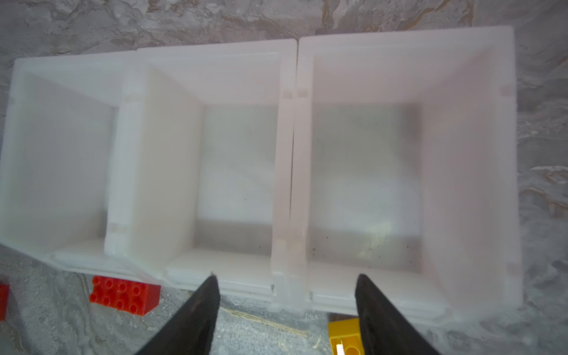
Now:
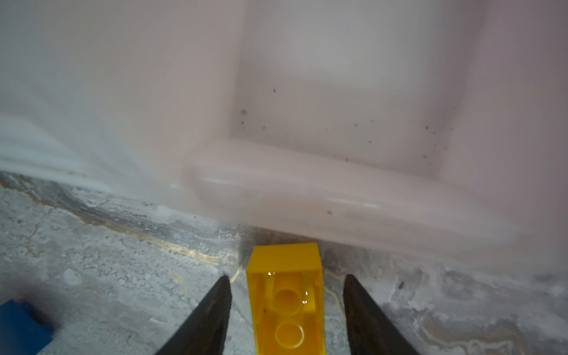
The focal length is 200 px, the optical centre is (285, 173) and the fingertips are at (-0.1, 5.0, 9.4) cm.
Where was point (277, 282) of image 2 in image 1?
[345, 343]
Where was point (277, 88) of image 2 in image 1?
[328, 236]
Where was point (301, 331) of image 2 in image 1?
out of view
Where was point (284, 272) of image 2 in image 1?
[348, 336]
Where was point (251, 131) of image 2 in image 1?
[319, 257]
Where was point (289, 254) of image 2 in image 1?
[348, 326]
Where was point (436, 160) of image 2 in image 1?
[417, 263]
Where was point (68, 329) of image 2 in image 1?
out of view
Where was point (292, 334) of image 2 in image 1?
out of view
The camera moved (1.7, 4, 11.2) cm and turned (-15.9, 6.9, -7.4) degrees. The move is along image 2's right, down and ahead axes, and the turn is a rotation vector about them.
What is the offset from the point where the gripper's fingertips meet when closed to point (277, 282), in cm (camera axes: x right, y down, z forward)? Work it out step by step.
Match in image 1: (345, 343)
Lens distortion: small, but non-square pixels can throw off triangulation
Estimated depth ≈ 8.5 cm
Right of the camera ≈ -0.3 cm
Down from the camera ≈ 4.3 cm
Offset = (right, down, depth) - fingertips = (-0.3, 4.3, 8.5) - (-0.1, 5.0, 9.4) = (-0.2, -0.7, -0.9) cm
Between the fingers? maybe
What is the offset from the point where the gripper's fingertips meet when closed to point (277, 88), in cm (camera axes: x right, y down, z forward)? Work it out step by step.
Match in image 1: (328, 236)
Lens distortion: small, but non-square pixels can throw off triangulation
Estimated depth ≈ 9.0 cm
Right of the camera ≈ -0.4 cm
Down from the camera ≈ -3.6 cm
Offset = (right, down, depth) - fingertips = (-0.4, -3.6, 9.0) - (-0.1, 5.0, 9.4) = (-0.3, -8.6, -0.4) cm
Between the fingers? no
